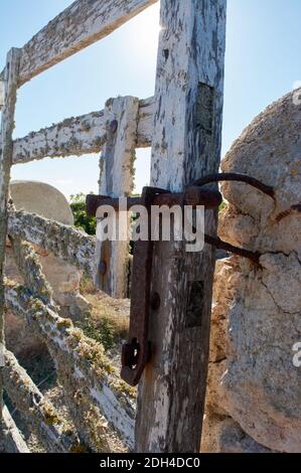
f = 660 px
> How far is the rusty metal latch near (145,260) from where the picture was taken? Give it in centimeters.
It's about 92.6 cm away.
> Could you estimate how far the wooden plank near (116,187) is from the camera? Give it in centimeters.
107.7 cm or so.
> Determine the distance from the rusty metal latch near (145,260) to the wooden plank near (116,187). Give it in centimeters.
Best guess: 19.4 cm.
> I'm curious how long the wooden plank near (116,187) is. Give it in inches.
12.8 in end to end.
